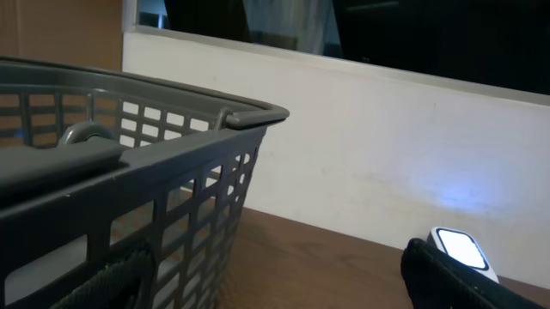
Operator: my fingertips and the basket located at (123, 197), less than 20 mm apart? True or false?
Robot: False
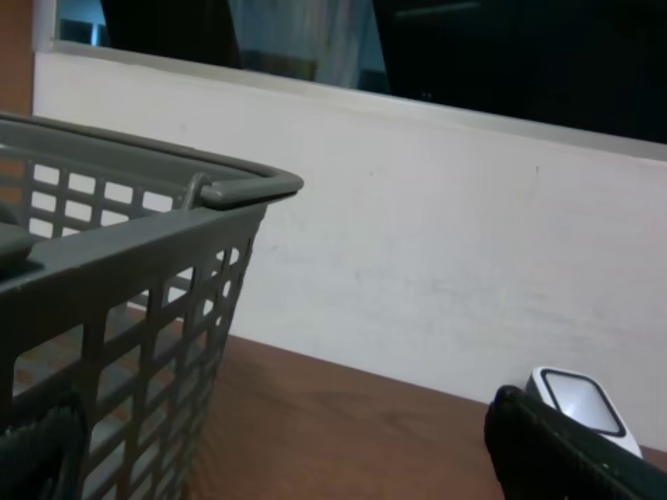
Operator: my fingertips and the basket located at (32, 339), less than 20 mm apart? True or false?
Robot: False
